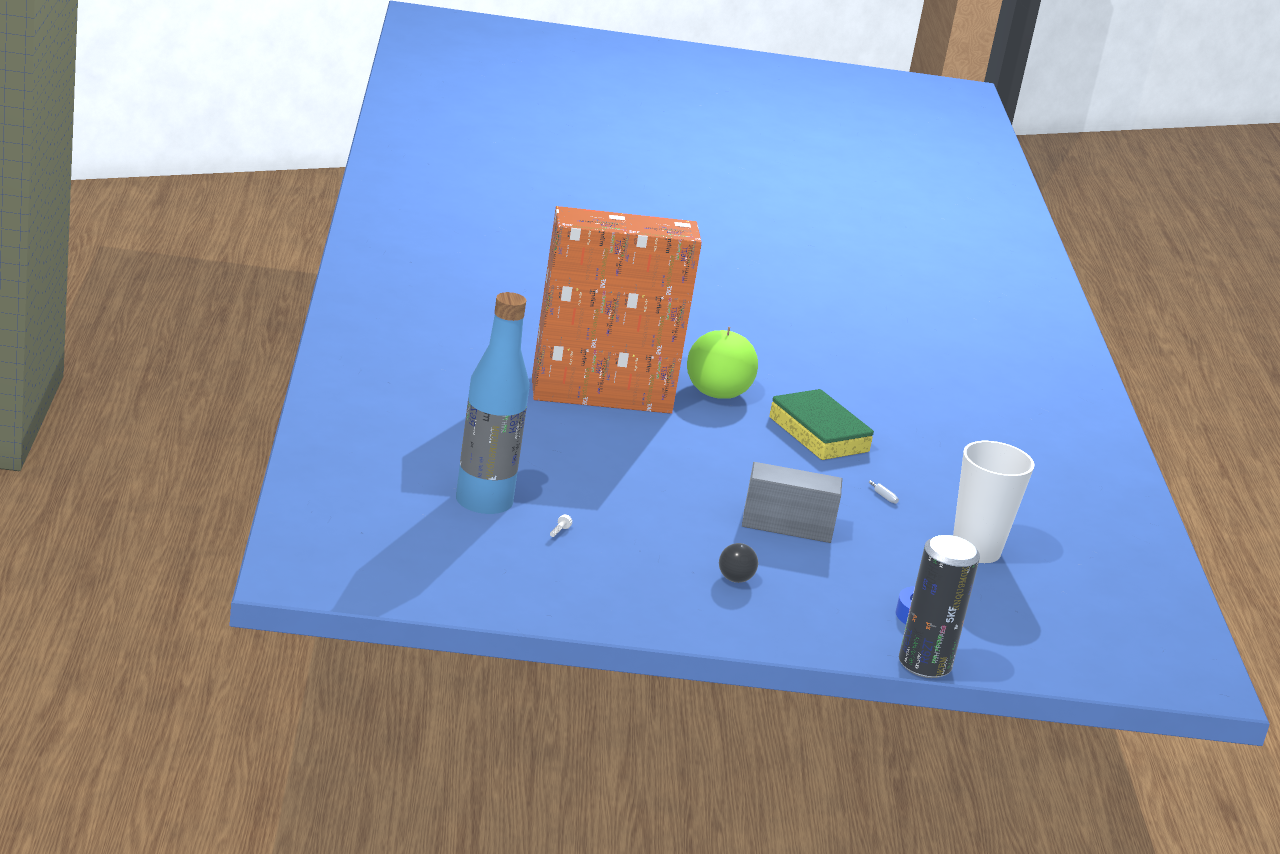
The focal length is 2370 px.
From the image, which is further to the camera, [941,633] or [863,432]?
[863,432]

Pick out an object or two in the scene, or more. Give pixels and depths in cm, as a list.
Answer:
- cup [990,495]: 244.8 cm
- bottle [495,415]: 238.0 cm

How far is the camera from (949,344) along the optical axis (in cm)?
297.6

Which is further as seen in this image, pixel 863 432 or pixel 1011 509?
pixel 863 432

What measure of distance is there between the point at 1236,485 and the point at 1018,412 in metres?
1.55

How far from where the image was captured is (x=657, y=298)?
2.62 m

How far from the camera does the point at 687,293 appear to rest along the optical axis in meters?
2.62

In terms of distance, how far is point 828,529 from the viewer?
2476 mm

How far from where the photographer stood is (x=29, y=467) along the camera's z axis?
368.9cm

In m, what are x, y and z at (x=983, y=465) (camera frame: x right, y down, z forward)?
(0.363, 0.041, 2.505)

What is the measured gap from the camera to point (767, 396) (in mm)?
2770

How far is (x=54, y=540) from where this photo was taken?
351.4 centimetres

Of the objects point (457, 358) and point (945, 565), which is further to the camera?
point (457, 358)

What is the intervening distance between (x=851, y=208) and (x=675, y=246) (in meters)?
0.79

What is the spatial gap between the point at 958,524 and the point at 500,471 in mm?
487

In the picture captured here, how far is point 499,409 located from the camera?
237.8 centimetres

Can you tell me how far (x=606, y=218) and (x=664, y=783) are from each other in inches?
36.44

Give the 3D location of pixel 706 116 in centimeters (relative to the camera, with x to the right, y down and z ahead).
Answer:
(10.1, -47.0, 358.3)
